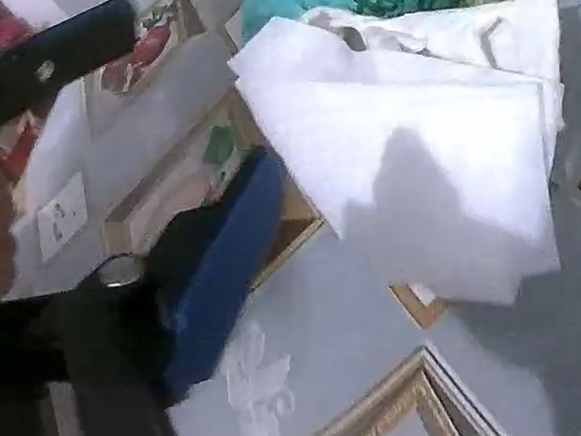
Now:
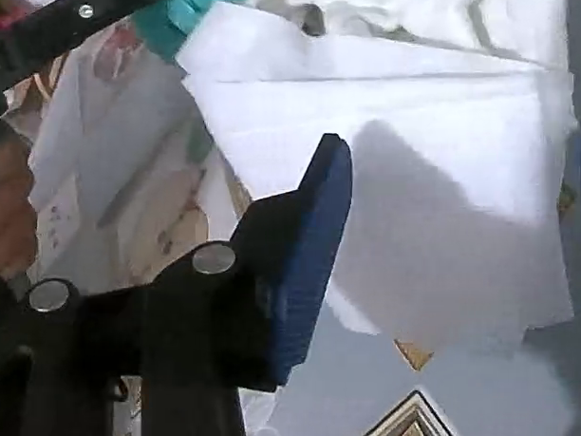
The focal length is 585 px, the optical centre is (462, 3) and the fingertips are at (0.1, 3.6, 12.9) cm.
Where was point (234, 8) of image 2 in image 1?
[291, 23]
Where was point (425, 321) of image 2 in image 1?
[435, 287]
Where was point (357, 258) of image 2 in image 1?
[378, 235]
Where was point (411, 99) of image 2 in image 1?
[435, 100]
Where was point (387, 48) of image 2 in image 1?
[417, 62]
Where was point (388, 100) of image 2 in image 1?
[417, 99]
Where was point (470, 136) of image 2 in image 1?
[480, 130]
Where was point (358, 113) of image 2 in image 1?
[392, 109]
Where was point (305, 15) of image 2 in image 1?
[346, 35]
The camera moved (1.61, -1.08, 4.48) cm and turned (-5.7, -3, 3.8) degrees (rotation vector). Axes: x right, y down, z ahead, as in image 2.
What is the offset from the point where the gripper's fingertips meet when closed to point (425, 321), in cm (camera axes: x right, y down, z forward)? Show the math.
Match in image 1: (435, 287)
Lens distortion: too large to triangulate
Depth by eye ≈ 12.6 cm
Right of the camera ≈ -0.9 cm
Down from the camera ≈ 7.7 cm
From the fingertips = (right, down, depth) - fingertips = (-0.9, 7.7, 12.6) - (0.1, 3.6, 12.9) = (-1.0, 4.1, -0.3) cm
Is that point where the fingertips would close? no
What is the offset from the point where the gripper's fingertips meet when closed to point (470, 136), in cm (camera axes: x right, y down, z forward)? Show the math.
Match in image 1: (480, 130)
Lens distortion: small
With the camera's turn undone = (480, 130) rotated by (5.7, 3, -3.8) degrees = (517, 68)
Disparity in y = 68 - 136 = -68 px
Pixels from centre = 68 - 3 = 65 px
Depth = (focal length · move down - pixels from centre · move ahead) / disparity = (585 · (-1.08) - 65 · 4.48) / (-68) = (-631.8 - 291.2) / (-68) = -923 / (-68) = 13.6 cm
Right of the camera = (x - centre x) · depth / focal length = (470 - 462) · 13.6 / 585 = 0.2 cm
Down from the camera = (y - centre y) · depth / focal length = (136 - 3) · 13.6 / 585 = 3.1 cm
From the fingertips = (right, down, depth) - fingertips = (0.2, 3.1, 13.6) - (0.1, 3.6, 12.9) = (0.1, -0.5, 0.7) cm
Is that point where the fingertips would close? maybe
